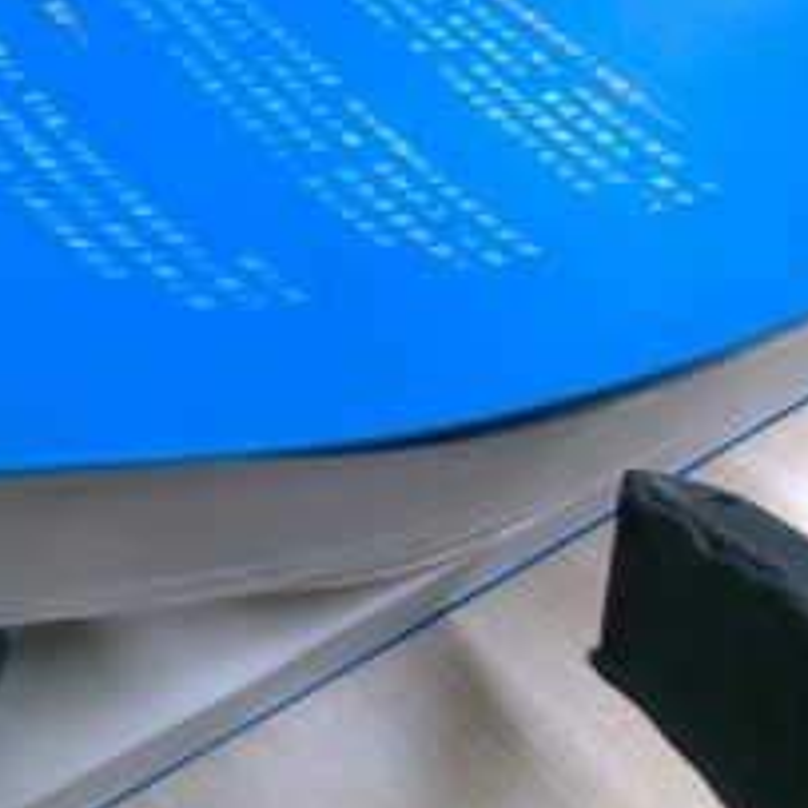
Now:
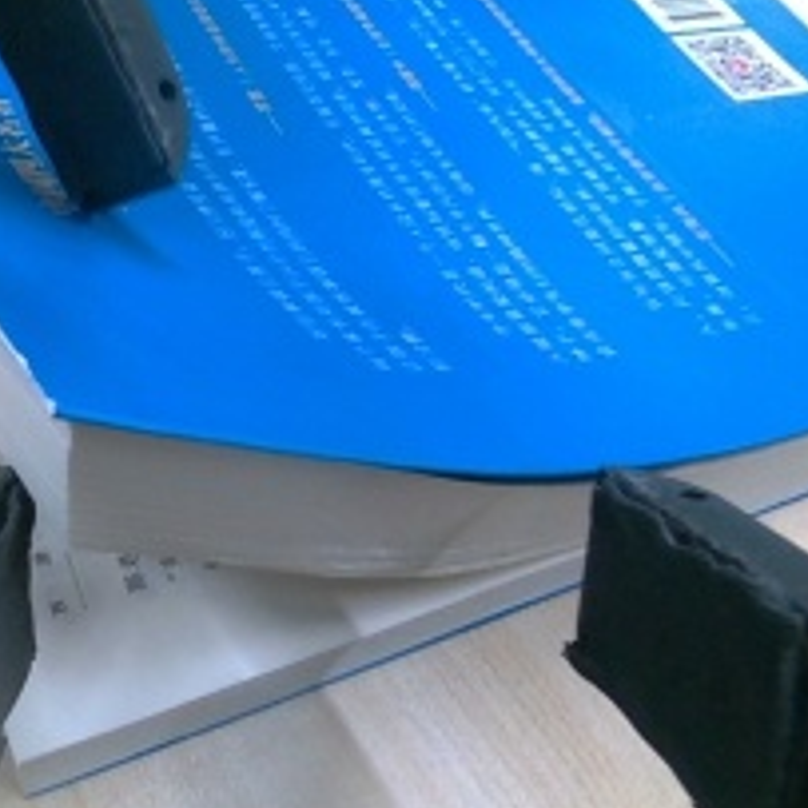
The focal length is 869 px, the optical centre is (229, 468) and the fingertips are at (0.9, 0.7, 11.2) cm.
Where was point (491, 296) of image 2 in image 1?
[369, 201]
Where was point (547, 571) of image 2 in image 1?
[494, 546]
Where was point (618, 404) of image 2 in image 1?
[546, 315]
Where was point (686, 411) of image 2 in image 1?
[639, 315]
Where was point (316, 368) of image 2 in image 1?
[114, 323]
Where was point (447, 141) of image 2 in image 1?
[303, 29]
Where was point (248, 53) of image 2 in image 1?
out of view
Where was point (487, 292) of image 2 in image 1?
[364, 197]
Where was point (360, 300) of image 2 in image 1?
[185, 225]
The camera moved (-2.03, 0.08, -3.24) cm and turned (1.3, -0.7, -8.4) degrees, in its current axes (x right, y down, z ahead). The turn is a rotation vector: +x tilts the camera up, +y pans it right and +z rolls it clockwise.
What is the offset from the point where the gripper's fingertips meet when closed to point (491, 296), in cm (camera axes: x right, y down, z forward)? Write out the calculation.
Match in image 1: (369, 201)
Lens distortion: small
Corrected for the turn = (369, 201) rotated by (-1.3, 0.7, 8.4) degrees = (415, 246)
Disparity in x = 415 - 491 = -76 px
Pixels from centre = 415 - 229 = 186 px
Depth = (focal length · move right - pixels from centre · move ahead) / disparity = (869 · (-2.03) - 186 · (-3.24)) / (-76) = (-1764.07 - (-602.64)) / (-76) = -1161.43 / (-76) = 15.3 cm
Right of the camera = (x - centre x) · depth / focal length = (491 - 229) · 15.3 / 869 = 4.6 cm
Down from the camera = (y - centre y) · depth / focal length = (296 - 468) · 15.3 / 869 = -3.0 cm
From the fingertips = (right, down, depth) - fingertips = (4.6, -3.0, 15.3) - (0.9, 0.7, 11.2) = (3.7, -3.7, 4.1) cm
Between the fingers? no
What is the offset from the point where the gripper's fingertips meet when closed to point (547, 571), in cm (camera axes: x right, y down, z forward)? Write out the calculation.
Match in image 1: (494, 546)
Lens distortion: small
Corrected for the turn = (494, 546) rotated by (-1.3, 0.7, 8.4) degrees = (491, 605)
Disparity in x = 491 - 547 = -56 px
Pixels from centre = 491 - 229 = 262 px
Depth = (focal length · move right - pixels from centre · move ahead) / disparity = (869 · (-2.03) - 262 · (-3.24)) / (-56) = (-1764.07 - (-848.88)) / (-56) = -915.19 / (-56) = 16.3 cm
Right of the camera = (x - centre x) · depth / focal length = (547 - 229) · 16.3 / 869 = 6.0 cm
Down from the camera = (y - centre y) · depth / focal length = (571 - 468) · 16.3 / 869 = 1.9 cm
From the fingertips = (right, down, depth) - fingertips = (6.0, 1.9, 16.3) - (0.9, 0.7, 11.2) = (5.1, 1.2, 5.1) cm
Between the fingers? no
